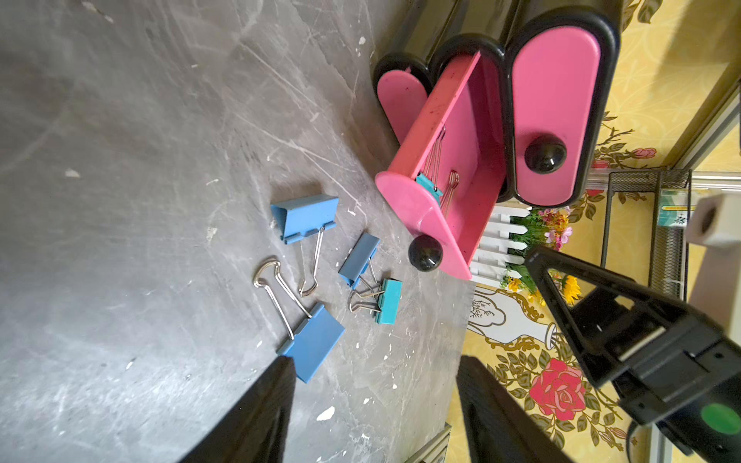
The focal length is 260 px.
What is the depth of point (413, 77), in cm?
22.7
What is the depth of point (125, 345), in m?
0.130
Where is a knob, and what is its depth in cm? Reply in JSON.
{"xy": [425, 249], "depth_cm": 21.6}
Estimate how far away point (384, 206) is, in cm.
30.7
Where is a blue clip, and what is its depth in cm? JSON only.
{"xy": [302, 216], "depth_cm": 18.7}
